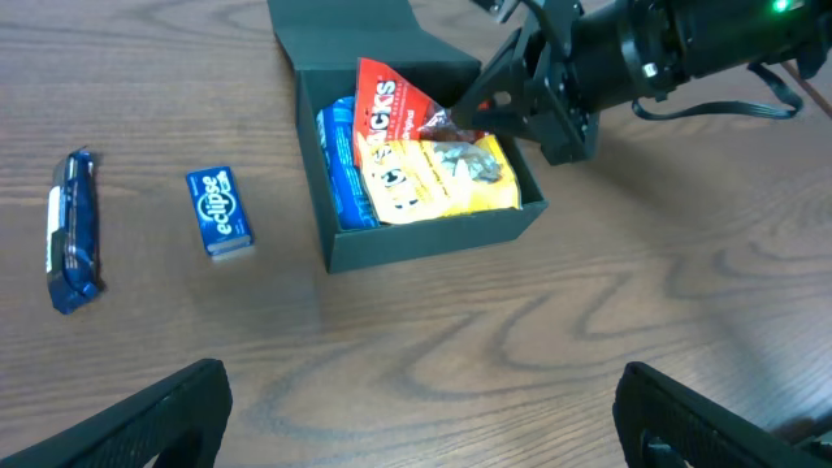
Question: Toward which side of the frame must the blue Eclipse gum pack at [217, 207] be moved to get to the blue packet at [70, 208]? Say left or right.
Answer: Left

Question: Would the fingertips overshoot the level of the blue packet were the gripper moved 35 cm forward along its axis? Reply YES or NO.
Answer: YES

